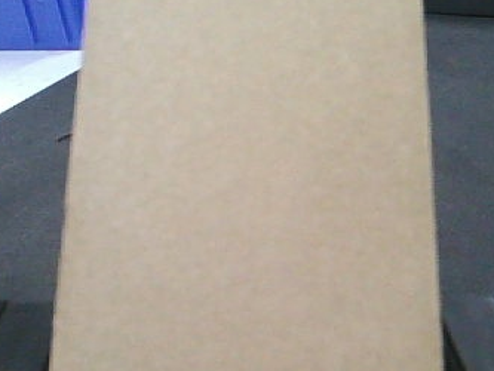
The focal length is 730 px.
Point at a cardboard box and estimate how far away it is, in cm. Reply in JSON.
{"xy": [247, 186], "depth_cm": 8.6}
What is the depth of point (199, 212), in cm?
8.6
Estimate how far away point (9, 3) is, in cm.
126.7
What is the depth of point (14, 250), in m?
0.672
